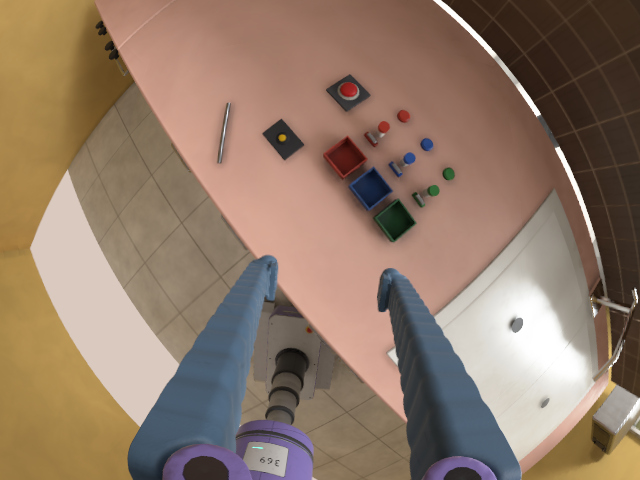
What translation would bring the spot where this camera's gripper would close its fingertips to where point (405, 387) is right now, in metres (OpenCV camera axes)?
(0.034, 0.025, -0.188)

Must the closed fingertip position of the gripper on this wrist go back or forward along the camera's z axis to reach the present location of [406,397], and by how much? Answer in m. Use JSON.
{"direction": "back", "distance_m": 0.199}

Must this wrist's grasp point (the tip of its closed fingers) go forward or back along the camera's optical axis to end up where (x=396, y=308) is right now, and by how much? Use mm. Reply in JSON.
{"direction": "back", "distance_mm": 103}

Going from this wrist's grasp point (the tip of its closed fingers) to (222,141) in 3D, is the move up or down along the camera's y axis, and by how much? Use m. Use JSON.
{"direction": "up", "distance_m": 0.289}

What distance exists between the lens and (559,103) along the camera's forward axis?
44.8 cm

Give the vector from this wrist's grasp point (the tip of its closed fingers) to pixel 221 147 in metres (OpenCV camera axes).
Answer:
(-0.248, -0.273, 0.264)

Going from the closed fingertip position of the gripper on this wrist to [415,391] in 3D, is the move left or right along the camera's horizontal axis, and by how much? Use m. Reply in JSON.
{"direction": "right", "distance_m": 0.031}

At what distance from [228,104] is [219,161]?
0.498ft

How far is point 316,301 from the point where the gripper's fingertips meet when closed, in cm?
31.2

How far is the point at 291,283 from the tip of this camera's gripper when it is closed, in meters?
0.31

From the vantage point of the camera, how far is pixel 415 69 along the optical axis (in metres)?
0.55

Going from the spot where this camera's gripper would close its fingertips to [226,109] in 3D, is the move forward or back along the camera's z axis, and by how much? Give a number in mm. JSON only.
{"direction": "forward", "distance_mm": 256}

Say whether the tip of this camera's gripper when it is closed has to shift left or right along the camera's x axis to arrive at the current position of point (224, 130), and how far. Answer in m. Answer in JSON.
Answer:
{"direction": "left", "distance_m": 0.243}

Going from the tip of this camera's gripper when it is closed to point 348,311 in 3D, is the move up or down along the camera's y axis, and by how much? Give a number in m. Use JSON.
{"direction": "down", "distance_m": 0.121}

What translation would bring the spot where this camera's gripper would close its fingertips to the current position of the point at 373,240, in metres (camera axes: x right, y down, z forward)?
(0.114, -0.049, 0.285)

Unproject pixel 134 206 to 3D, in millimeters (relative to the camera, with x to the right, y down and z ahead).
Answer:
(-1365, -246, 1539)

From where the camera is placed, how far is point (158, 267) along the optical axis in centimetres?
156.6

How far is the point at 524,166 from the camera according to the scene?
563 mm
